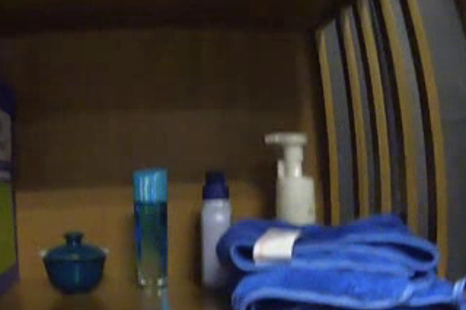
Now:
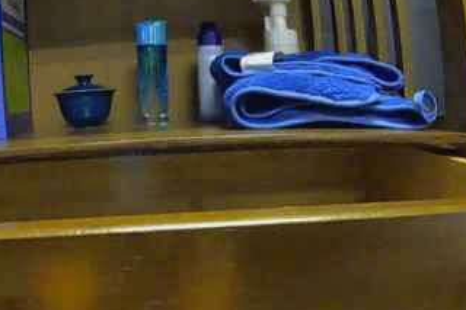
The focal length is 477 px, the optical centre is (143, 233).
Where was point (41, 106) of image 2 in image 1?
[28, 260]
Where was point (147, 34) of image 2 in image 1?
[146, 187]
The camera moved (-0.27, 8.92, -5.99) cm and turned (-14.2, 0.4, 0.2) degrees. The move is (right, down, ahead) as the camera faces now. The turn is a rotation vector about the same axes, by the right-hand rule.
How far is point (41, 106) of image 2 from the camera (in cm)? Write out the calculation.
In image 1: (28, 260)
Lens distortion: too large to triangulate
Estimated depth ≈ 64.9 cm
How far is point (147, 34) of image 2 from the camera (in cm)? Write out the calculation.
In image 1: (146, 187)
Lens distortion: too large to triangulate
Estimated depth ≈ 52.3 cm
